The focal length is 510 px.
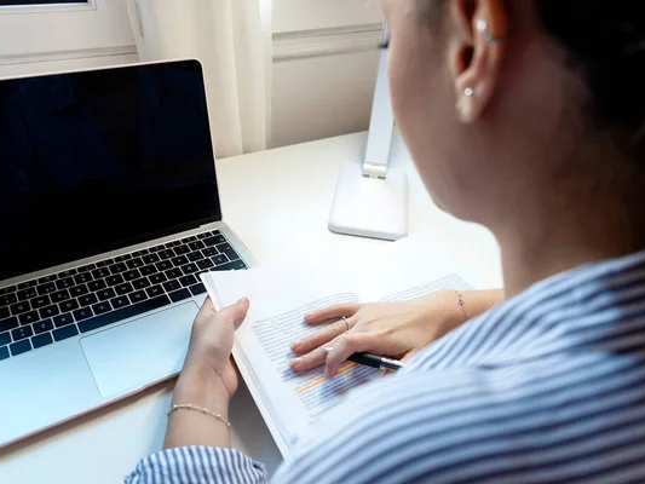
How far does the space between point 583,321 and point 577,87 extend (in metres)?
0.12

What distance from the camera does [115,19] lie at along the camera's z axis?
0.82 metres

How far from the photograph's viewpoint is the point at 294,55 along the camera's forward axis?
1.02 m

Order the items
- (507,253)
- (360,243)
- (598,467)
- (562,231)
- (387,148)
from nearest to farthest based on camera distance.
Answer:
(598,467) → (562,231) → (507,253) → (360,243) → (387,148)

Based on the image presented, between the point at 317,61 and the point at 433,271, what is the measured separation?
561 millimetres

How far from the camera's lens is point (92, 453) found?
0.47m

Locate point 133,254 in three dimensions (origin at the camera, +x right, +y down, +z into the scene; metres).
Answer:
(-0.26, 0.02, 0.70)

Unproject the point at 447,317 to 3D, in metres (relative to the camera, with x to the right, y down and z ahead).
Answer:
(0.15, 0.09, 0.61)

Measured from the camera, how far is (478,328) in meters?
0.32

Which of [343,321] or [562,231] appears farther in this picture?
[343,321]

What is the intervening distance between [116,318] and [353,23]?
29.8 inches

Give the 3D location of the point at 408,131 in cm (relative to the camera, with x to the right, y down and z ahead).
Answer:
(6, -7, 35)

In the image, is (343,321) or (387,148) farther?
(387,148)

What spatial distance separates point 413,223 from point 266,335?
0.35 meters

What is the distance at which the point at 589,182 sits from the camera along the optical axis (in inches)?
10.6

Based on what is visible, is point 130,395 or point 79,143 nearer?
point 130,395

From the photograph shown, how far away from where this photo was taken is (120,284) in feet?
2.15

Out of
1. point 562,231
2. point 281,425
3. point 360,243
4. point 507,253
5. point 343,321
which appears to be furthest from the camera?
point 360,243

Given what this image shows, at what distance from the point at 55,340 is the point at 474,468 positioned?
49 centimetres

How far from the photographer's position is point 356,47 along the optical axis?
1085 mm

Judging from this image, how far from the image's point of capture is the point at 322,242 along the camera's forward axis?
0.77 meters

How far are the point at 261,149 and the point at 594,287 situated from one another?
0.81 m

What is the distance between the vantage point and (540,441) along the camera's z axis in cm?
25
